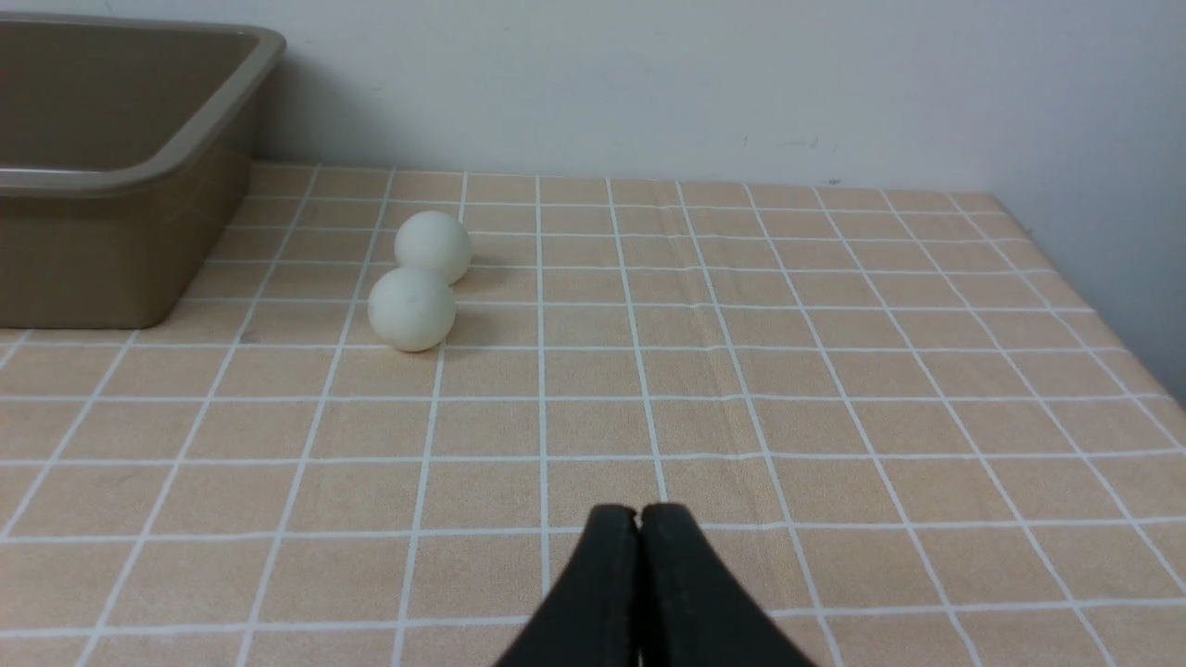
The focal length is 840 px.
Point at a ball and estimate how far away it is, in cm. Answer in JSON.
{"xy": [410, 302], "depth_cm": 38.0}
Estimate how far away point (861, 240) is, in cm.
53.3
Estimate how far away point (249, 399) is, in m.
0.37
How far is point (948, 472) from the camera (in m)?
0.36
